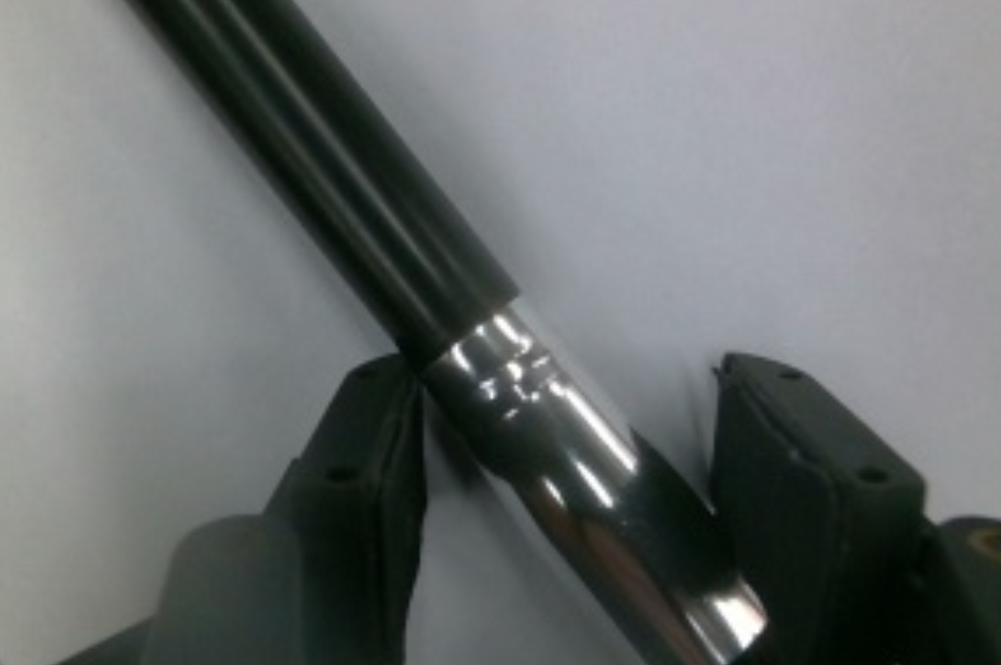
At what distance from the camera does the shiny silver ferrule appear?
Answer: 93 millimetres.
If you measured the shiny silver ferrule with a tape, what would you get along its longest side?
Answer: 50 millimetres.
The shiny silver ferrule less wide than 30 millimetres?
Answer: Yes.
